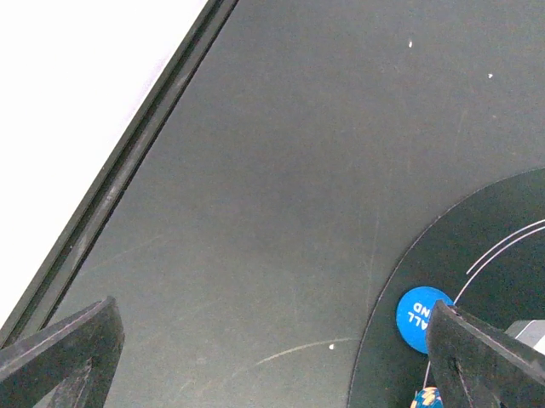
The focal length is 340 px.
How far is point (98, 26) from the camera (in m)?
0.273
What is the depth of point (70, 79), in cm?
26.7
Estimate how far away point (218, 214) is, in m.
0.278
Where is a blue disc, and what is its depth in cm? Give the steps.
Location: (415, 306)
Opposite edges: (405, 341), (433, 288)
Apparent size = √((433 − 405)² + (341 − 288)²) = 60 px
True size ≈ 4.6 cm
Distance from the camera = focal length × true size ÷ apparent size = 340 × 4.6 ÷ 60 = 26.1 cm
